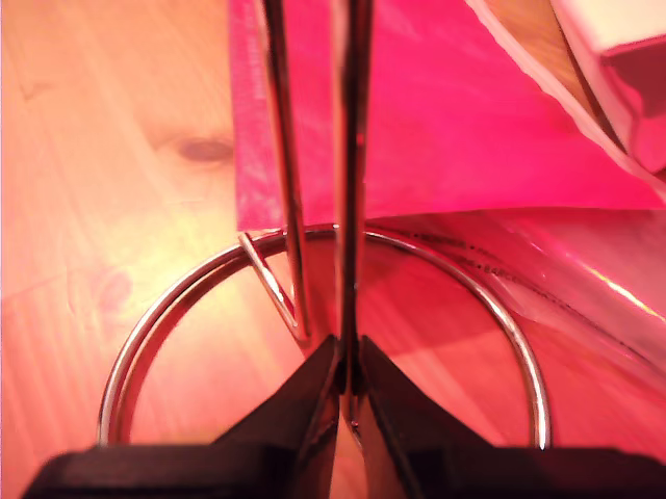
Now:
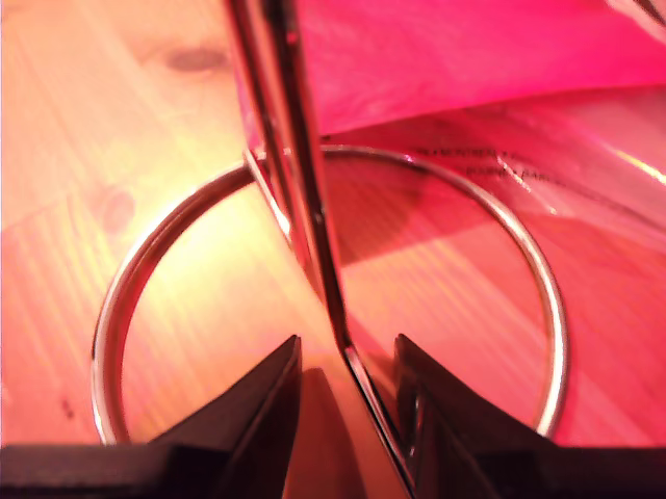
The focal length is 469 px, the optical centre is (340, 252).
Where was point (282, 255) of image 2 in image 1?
[268, 344]
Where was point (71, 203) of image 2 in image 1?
[71, 278]
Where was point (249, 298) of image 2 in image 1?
[231, 387]
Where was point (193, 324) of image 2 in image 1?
[174, 410]
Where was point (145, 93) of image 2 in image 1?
[155, 177]
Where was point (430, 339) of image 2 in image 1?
hidden
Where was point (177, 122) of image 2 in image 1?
[182, 207]
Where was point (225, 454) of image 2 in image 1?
on the gripper
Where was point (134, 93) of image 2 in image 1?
[145, 176]
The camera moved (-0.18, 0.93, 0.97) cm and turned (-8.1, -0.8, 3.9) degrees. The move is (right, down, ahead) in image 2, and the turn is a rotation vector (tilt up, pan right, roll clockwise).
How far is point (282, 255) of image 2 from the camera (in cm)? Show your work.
Match in image 1: (268, 344)
Lens distortion: small
Without the rotation = (268, 344) rotated by (8.1, 0.8, -3.9) degrees = (280, 281)
Shift in y = 281 − 255 = 26 px
Pixels from centre = 281 − 252 = 29 px
Depth = (focal length × move down − pixels from centre × move ahead) ÷ shift = (469 × 0.93 − 29 × 0.97) ÷ 26 = (436.17 − 28.13) ÷ 26 = 408.04 ÷ 26 = 15.7 cm
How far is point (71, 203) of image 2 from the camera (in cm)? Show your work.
Match in image 1: (71, 278)
Lens distortion: small
Without the rotation = (71, 278) rotated by (8.1, 0.8, -3.9) degrees = (80, 230)
Shift in y = 230 − 203 = 27 px
Pixels from centre = 230 − 252 = -22 px
Depth = (focal length × move down − pixels from centre × move ahead) ÷ shift = (469 × 0.93 − (-22) × 0.97) ÷ 27 = (436.17 − (-21.34)) ÷ 27 = 457.51 ÷ 27 = 16.9 cm
